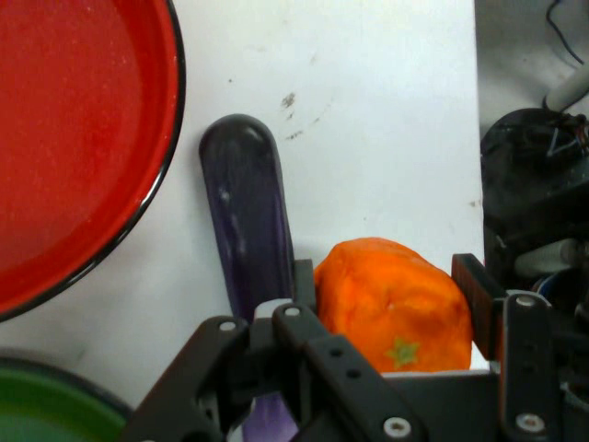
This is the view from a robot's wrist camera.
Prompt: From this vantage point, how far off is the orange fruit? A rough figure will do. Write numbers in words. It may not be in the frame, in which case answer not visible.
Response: seventeen centimetres

